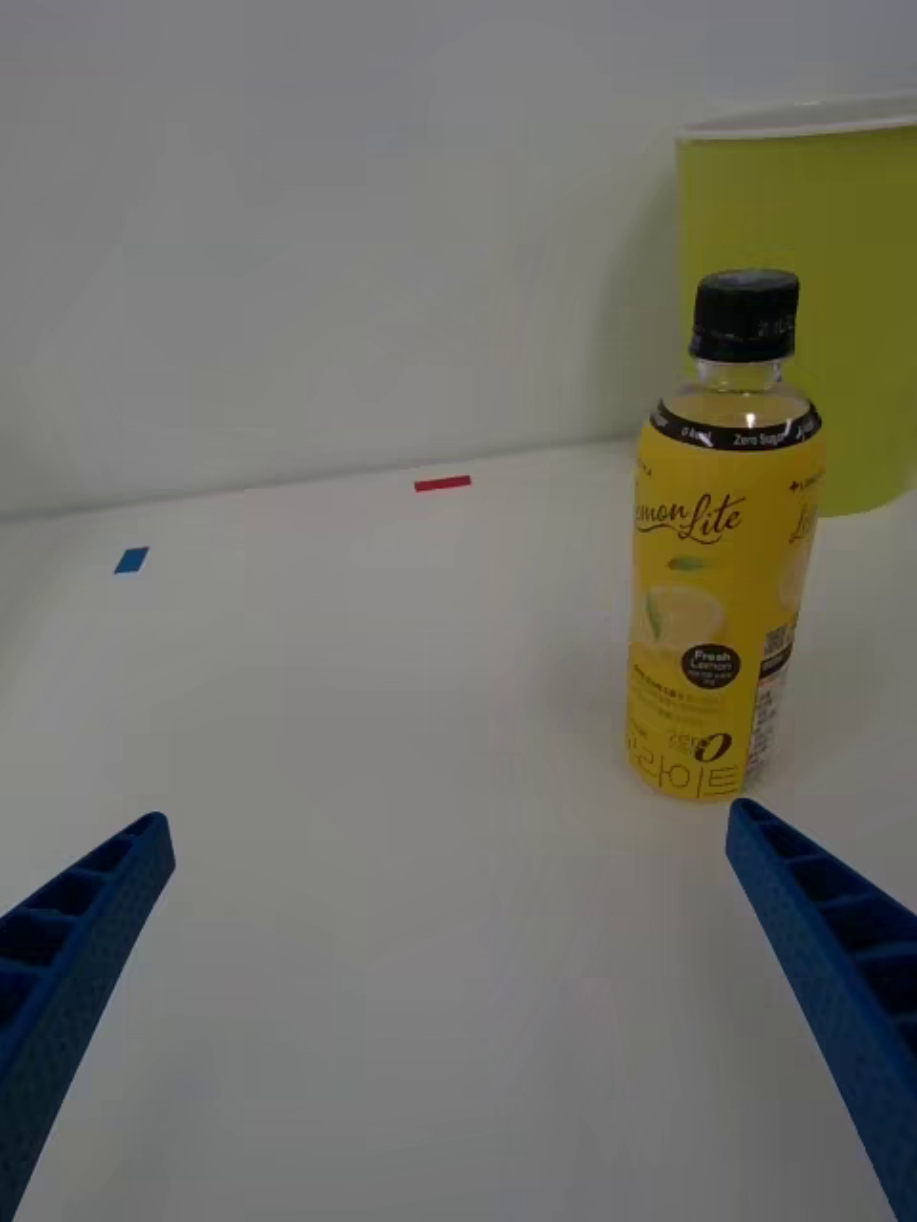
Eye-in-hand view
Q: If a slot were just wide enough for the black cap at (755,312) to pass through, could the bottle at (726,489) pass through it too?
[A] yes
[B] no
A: B
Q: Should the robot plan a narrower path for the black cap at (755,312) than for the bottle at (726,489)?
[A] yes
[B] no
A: A
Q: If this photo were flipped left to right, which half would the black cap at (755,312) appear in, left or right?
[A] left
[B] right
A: A
